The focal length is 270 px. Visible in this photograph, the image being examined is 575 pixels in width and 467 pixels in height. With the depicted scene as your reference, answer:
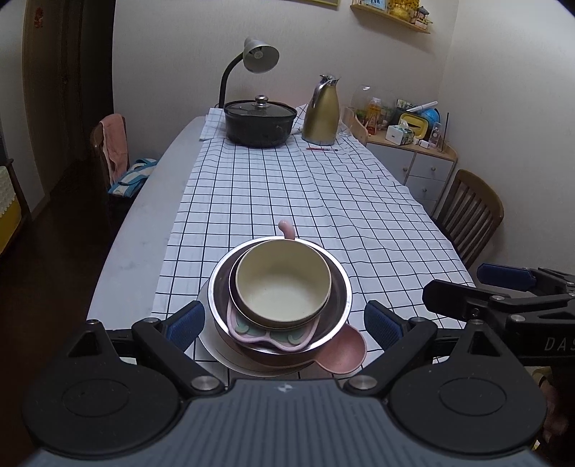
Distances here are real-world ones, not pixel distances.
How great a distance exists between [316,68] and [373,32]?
1.288ft

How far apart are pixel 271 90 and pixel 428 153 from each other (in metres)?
0.866

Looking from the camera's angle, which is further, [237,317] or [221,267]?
[221,267]

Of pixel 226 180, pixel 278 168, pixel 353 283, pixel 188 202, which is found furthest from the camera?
pixel 278 168

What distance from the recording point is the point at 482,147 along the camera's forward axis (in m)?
1.019

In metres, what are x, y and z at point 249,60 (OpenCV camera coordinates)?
(-0.132, -0.683, 0.861)

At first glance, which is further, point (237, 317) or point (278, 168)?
point (278, 168)

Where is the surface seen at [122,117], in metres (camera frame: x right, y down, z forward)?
(-0.825, -0.620, 1.083)

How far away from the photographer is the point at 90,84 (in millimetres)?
1809

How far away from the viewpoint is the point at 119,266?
16.81 inches

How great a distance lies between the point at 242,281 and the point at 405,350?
256 mm

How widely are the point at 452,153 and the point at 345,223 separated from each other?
1.090 metres

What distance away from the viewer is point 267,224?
58.3 cm

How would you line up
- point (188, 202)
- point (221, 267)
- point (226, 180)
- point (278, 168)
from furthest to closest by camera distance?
point (278, 168) → point (226, 180) → point (188, 202) → point (221, 267)

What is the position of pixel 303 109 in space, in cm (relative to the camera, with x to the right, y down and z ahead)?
(8.8, -61.4, 116.3)

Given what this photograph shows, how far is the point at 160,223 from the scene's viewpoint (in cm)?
53.6

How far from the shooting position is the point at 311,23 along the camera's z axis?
1008mm

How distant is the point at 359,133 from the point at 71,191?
235.0 centimetres

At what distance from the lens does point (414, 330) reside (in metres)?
0.084

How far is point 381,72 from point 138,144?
4.577 feet

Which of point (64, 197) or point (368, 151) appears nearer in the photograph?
point (368, 151)

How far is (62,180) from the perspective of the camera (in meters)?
1.925

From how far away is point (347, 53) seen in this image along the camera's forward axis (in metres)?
1.125
